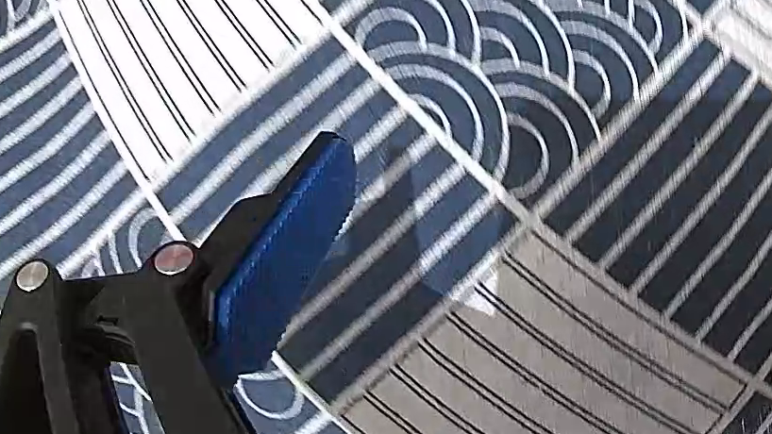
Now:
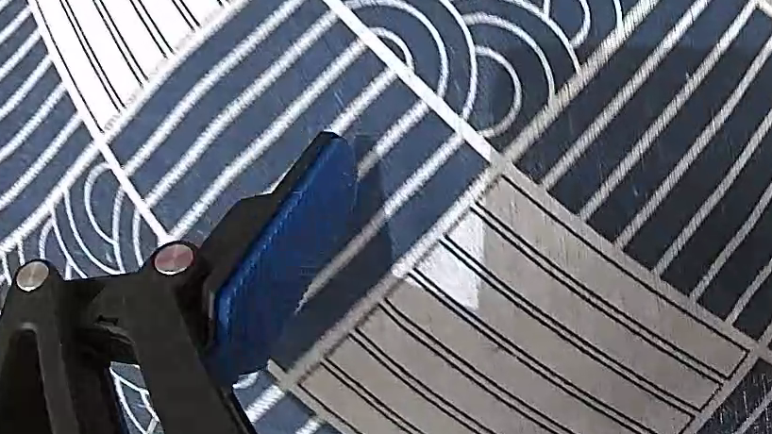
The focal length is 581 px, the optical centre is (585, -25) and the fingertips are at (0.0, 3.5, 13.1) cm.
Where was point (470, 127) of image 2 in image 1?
[502, 187]
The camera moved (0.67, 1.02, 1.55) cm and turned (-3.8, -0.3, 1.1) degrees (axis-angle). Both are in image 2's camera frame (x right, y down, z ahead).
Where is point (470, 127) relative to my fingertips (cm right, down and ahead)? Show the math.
Same point in image 1: (502, 187)
Lens distortion: small
Without the rotation = (502, 187) rotated by (3.8, 0.3, -1.1) degrees = (510, 146)
Disparity in x = 510 − 470 = 40 px
Pixels from centre = 510 − 585 = -75 px
Depth = (focal length × move right − pixels from centre × move ahead) / disparity = (581 × 0.67 − (-75) × 1.55) / 40 = (389.27 − (-116.25)) / 40 = 505.52 / 40 = 12.6 cm
Right of the camera = (x − centre x) × depth / focal length = (470 − 585) × 12.6 / 581 = -2.5 cm
Down from the camera = (y − centre y) × depth / focal length = (127 − (-25)) × 12.6 / 581 = 3.3 cm
Offset = (right, down, depth) − fingertips = (-2.5, 3.3, 12.6) − (0.0, 3.5, 13.1) = (-2.5, -0.2, -0.5) cm
Would the fingertips close on that exact spot? maybe
